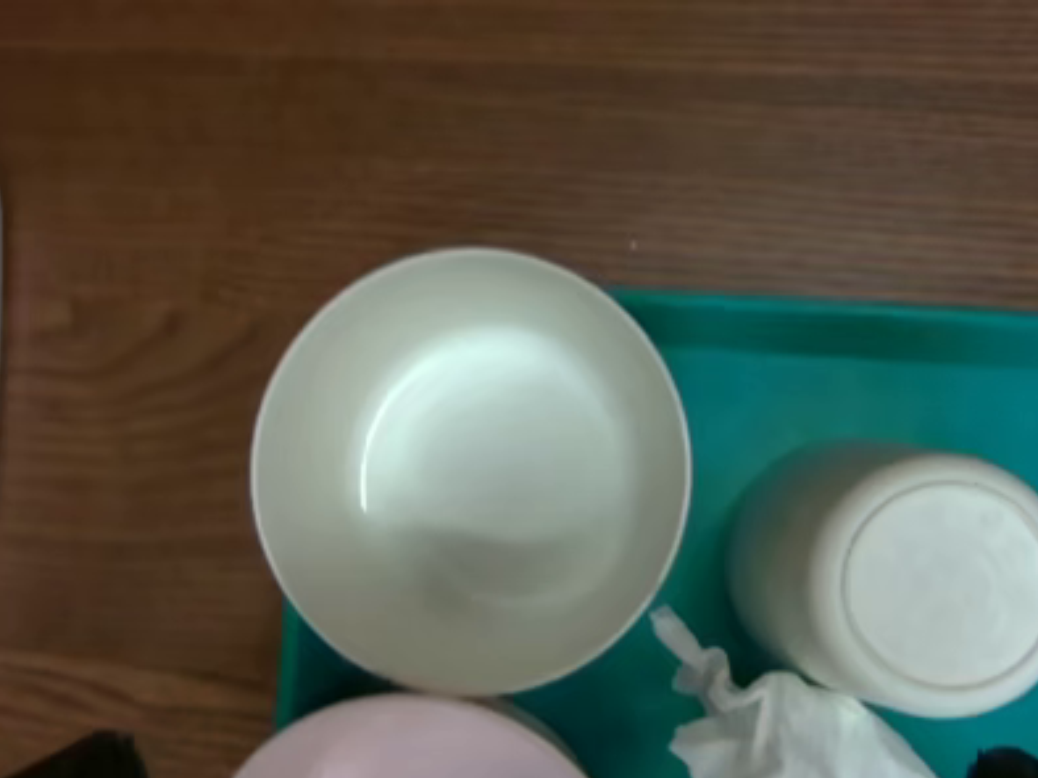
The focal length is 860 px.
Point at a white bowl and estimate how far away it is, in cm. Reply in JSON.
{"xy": [470, 447], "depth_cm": 27.4}
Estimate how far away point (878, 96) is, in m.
0.269
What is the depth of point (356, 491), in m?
0.270
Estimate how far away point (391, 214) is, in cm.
28.3
